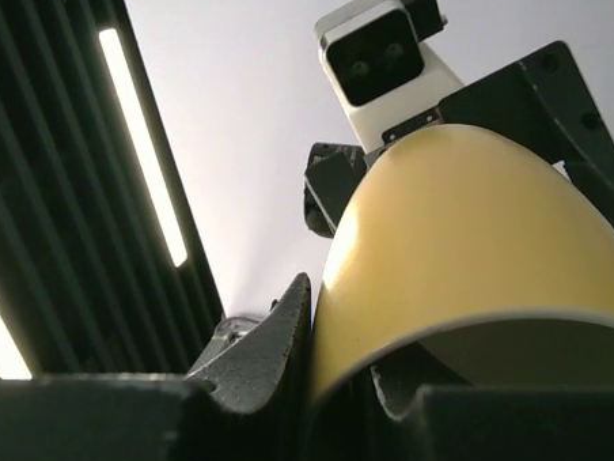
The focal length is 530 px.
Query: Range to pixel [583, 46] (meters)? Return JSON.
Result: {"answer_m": 0.66}
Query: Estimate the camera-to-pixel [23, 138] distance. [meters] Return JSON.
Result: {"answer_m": 2.10}
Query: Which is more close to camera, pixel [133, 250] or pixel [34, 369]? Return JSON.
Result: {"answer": "pixel [34, 369]"}
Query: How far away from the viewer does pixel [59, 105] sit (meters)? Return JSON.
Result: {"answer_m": 2.15}
